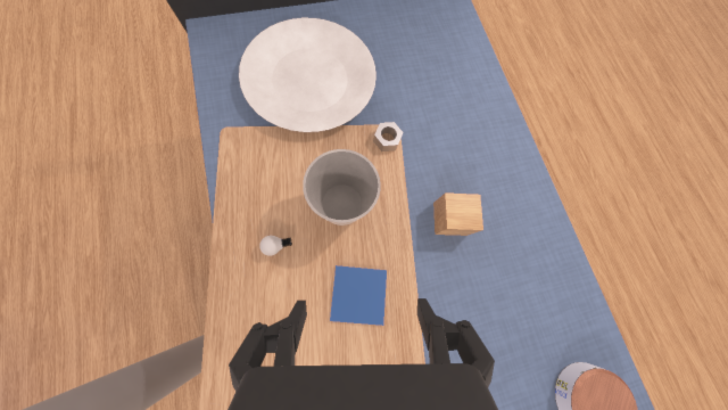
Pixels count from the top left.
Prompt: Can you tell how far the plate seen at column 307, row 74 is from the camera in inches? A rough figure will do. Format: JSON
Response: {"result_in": 18}

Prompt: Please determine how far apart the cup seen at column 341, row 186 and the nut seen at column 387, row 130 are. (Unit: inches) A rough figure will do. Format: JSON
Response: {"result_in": 5}

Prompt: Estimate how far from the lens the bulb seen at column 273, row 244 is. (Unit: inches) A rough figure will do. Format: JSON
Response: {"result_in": 14}

